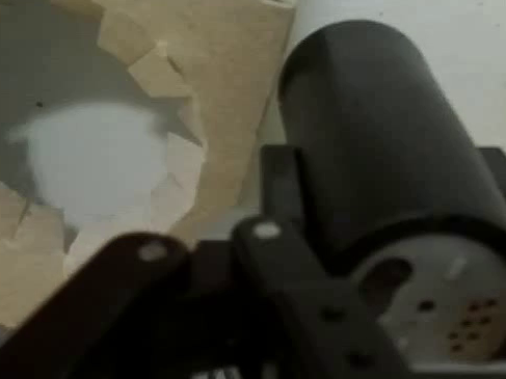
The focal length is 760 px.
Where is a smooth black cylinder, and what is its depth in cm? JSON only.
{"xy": [397, 178], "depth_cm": 13.5}
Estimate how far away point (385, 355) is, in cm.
8.9
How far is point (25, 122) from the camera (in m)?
0.29
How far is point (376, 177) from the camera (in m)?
0.14
